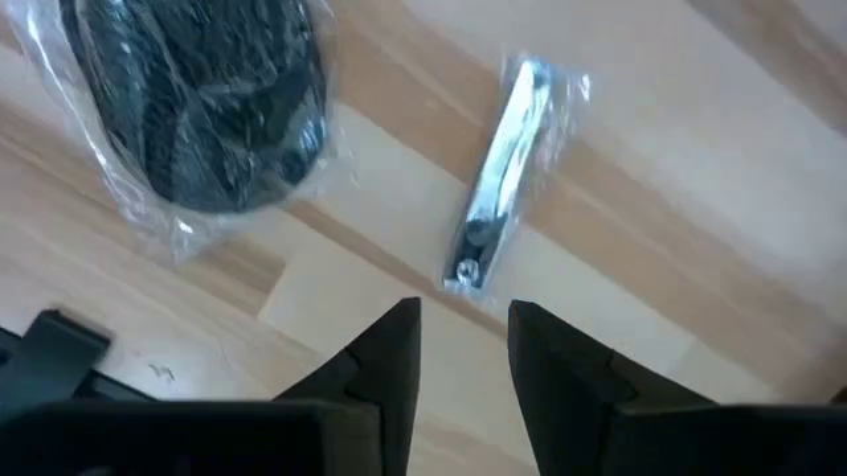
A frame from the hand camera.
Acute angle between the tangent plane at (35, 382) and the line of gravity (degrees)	86
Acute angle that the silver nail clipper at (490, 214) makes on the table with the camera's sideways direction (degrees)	74
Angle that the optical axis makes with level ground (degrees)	73
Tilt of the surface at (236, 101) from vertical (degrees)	84
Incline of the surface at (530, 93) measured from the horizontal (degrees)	18
